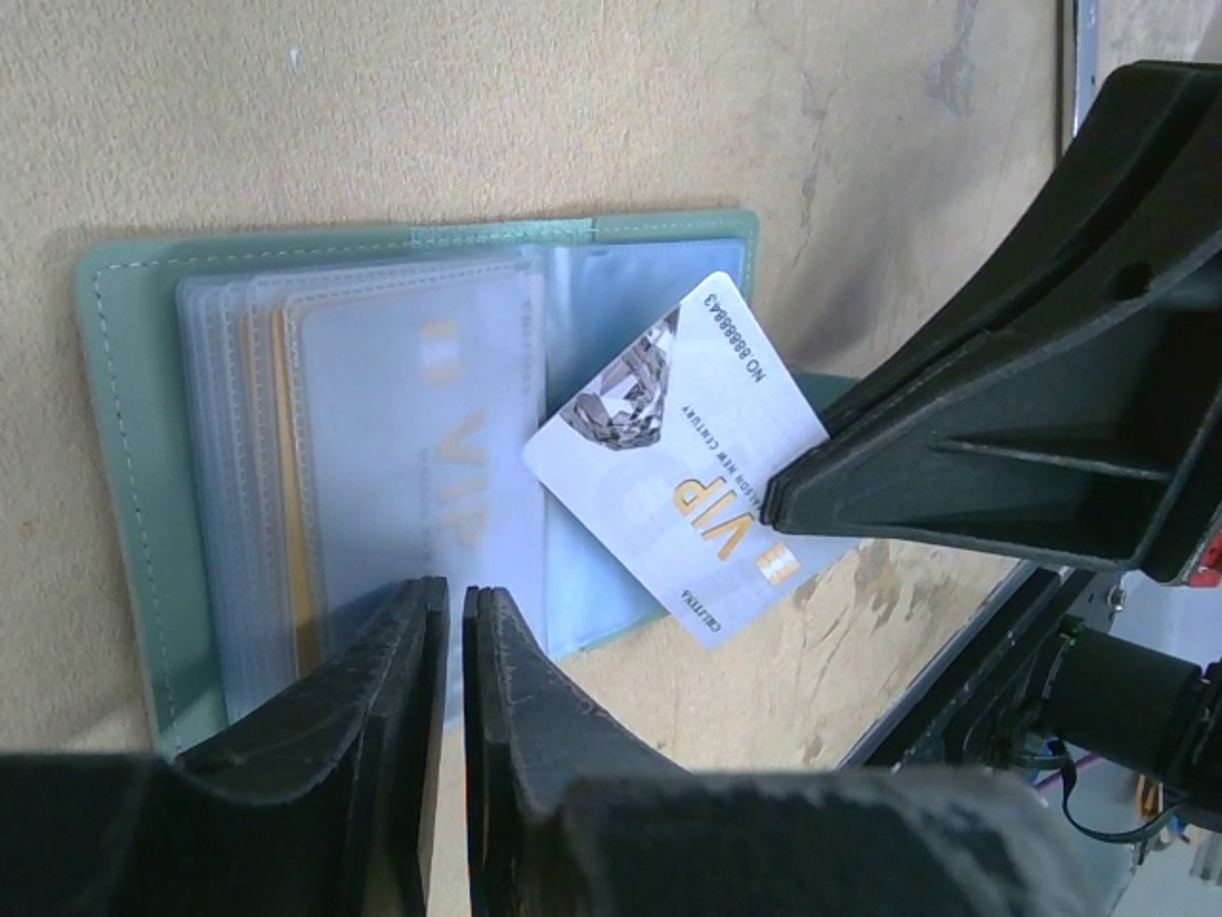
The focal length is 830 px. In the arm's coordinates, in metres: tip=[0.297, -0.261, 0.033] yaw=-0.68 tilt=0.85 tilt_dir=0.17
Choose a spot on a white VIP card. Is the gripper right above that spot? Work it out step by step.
White VIP card: at (661, 447)
Going straight down, the gripper lands at: (384, 557)
Gap right in the picture ~ 0.053 m
Gap up in the picture ~ 0.021 m
Picture right, in the arm's axes = (cos(yaw), sin(yaw)) = (cos(-0.68), sin(-0.68)) = (0.778, -0.629)
Picture up, in the arm's axes = (-sin(yaw), cos(yaw)) = (0.629, 0.778)
Move = gap right * picture right + gap up * picture up = 0.053 * (0.778, -0.629) + 0.021 * (0.629, 0.778) = (0.054, -0.017) m
New position = tip + move = (0.297, -0.261) + (0.054, -0.017) = (0.351, -0.278) m
Distance to move = sqrt(0.054**2 + (-0.017)**2) = 0.057 m
Lined up (within 0.02 m)? 0.057 >= 0.02, so no
